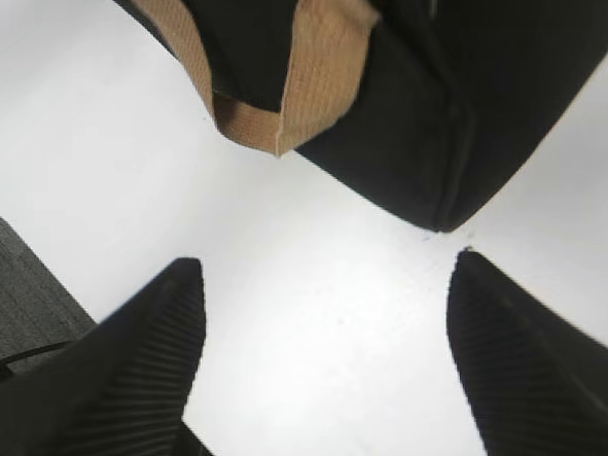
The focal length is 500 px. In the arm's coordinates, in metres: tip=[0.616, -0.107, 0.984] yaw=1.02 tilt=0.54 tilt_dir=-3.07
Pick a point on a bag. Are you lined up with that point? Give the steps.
Bag: pixel (485, 96)
Where the gripper would land: (424, 235)
Error right in the image ≈ 0.035 m
Error up in the image ≈ 0.078 m
Image right, in the arm's axes = (cos(yaw), sin(yaw)) = (cos(1.02), sin(1.02)) = (0.523, 0.852)
Image up, in the arm's axes = (-sin(yaw), cos(yaw)) = (-0.852, 0.523)
Move = error right × image right + error up × image up = 0.035 × (0.523, 0.852) + 0.078 × (-0.852, 0.523) = (-0.048, 0.071) m
Target = tip + move = (0.616, -0.107) + (-0.048, 0.071) = (0.568, -0.036) m
Length of the move = √((-0.048)² + 0.071²) = 0.086 m
Lined up (within 0.02 m)? 0.086 ≥ 0.02, so no
